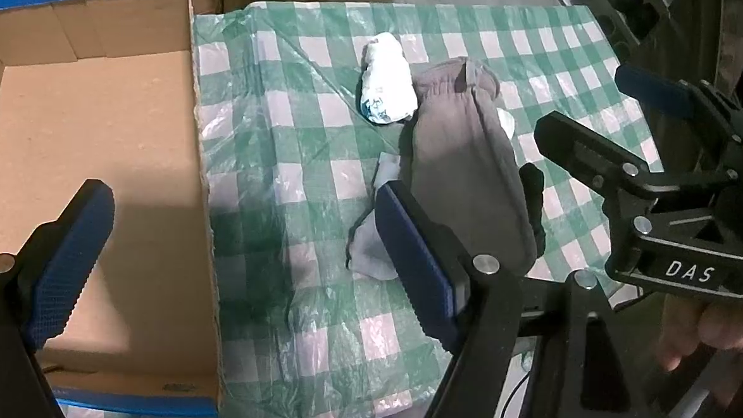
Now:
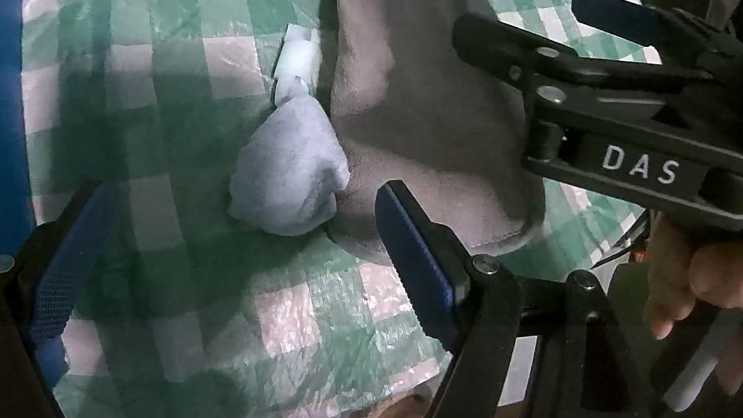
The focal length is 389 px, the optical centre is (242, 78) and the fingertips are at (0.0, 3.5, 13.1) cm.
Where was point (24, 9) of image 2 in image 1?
[204, 130]
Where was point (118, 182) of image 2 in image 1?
[282, 248]
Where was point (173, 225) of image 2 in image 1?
[315, 274]
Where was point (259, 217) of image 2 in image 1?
[368, 269]
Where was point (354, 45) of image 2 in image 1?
[423, 167]
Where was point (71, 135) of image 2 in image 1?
[248, 218]
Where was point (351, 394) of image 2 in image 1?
[419, 388]
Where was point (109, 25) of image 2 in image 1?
[274, 150]
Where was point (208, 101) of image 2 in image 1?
[335, 200]
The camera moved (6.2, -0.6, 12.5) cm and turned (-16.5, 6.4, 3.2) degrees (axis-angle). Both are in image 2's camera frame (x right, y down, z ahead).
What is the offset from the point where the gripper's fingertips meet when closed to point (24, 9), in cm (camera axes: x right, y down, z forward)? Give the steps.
Same point in image 1: (204, 130)
Lens distortion: too large to triangulate
Depth ≈ 21.1 cm
Right of the camera ≈ -13.5 cm
Down from the camera ≈ -4.3 cm
From the fingertips = (right, down, depth) - fingertips = (-13.5, -4.3, 21.1) - (0.0, 3.5, 13.1) = (-13.5, -7.8, 8.0) cm
Is that point where the fingertips would close? no
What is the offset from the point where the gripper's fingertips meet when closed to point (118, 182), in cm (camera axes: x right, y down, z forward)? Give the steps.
Same point in image 1: (282, 248)
Lens distortion: too large to triangulate
Depth ≈ 17.7 cm
Right of the camera ≈ -6.0 cm
Down from the camera ≈ 5.1 cm
From the fingertips = (right, down, depth) - fingertips = (-6.0, 5.1, 17.7) - (0.0, 3.5, 13.1) = (-6.0, 1.6, 4.6) cm
Is that point where the fingertips would close? no
